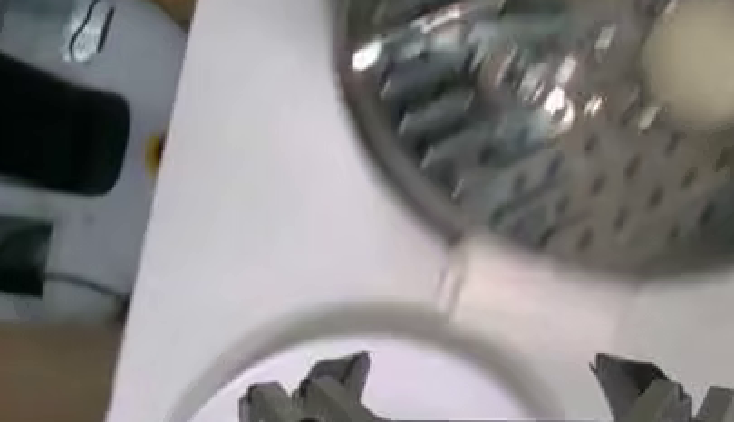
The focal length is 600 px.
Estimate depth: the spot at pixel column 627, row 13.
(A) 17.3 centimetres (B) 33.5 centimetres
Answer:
B
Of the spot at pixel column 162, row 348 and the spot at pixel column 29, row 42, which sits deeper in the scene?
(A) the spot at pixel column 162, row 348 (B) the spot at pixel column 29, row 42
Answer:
B
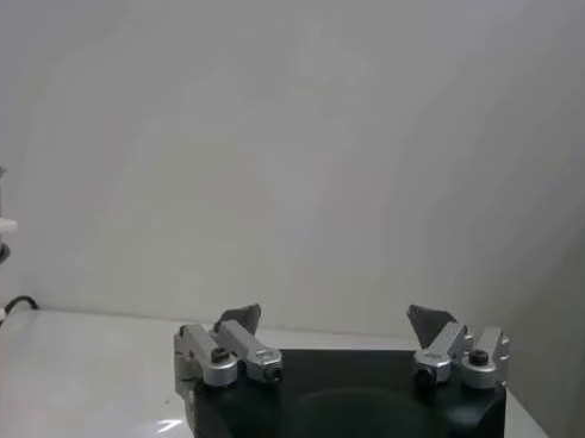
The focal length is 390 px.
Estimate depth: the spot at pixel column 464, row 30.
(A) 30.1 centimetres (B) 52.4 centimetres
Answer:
B
